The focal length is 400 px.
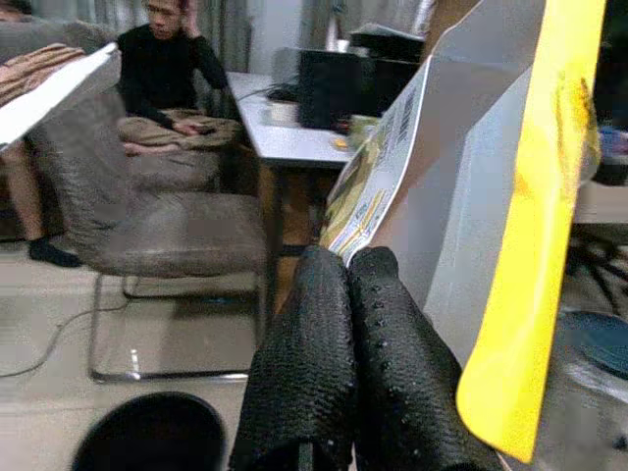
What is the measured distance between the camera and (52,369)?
1.104 meters

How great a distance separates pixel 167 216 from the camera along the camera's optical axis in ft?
3.523

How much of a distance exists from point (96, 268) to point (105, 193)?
195mm

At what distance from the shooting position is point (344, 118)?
3.367ft

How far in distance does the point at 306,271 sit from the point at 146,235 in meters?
0.980

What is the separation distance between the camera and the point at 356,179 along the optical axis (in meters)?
0.158

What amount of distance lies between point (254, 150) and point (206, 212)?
0.382m

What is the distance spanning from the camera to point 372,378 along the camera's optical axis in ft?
0.202

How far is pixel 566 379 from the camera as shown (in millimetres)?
892

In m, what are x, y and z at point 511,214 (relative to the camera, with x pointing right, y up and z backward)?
(0.035, 0.003, -0.069)

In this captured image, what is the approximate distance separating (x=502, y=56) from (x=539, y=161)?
0.057m

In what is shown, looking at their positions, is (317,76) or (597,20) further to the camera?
(317,76)

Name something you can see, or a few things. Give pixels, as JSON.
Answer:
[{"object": "person", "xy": [167, 75]}]

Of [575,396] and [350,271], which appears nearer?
[350,271]

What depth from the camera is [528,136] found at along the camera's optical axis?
72 millimetres

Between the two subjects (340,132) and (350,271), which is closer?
(350,271)

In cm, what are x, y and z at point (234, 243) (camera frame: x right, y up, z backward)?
(-20.0, -2.9, -98.1)

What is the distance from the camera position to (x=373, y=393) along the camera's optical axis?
0.061 meters
